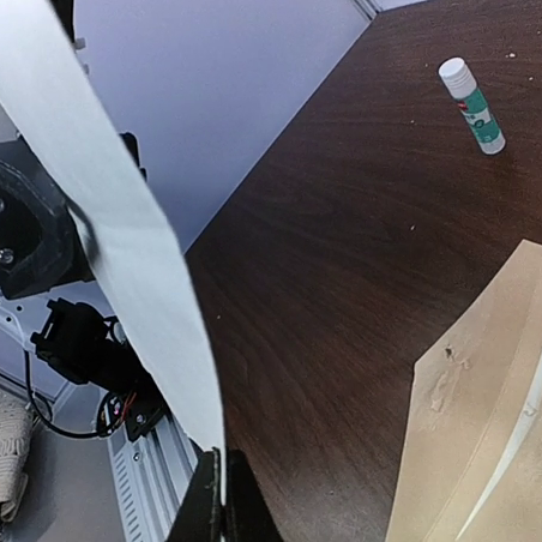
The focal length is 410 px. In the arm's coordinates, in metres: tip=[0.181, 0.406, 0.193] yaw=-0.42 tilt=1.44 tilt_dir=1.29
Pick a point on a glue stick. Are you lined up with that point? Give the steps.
Glue stick: pixel (470, 106)
Spot straight below the gripper: (452, 530)
Gap right in the image ~ 0.167 m
Gap up in the image ~ 0.234 m
Image right, in the arm's axes = (cos(yaw), sin(yaw)) = (cos(-0.42), sin(-0.42)) = (0.913, -0.408)
Image up, in the arm's axes = (-sin(yaw), cos(yaw)) = (0.408, 0.913)
Move = gap right * image right + gap up * image up = 0.167 * (0.913, -0.408) + 0.234 * (0.408, 0.913) = (0.248, 0.146) m
New position = tip + move = (0.181, 0.406) + (0.248, 0.146) = (0.429, 0.552) m
Distance to move = sqrt(0.248**2 + 0.146**2) = 0.288 m
Lined up (within 0.02 m)? 0.288 >= 0.02, so no
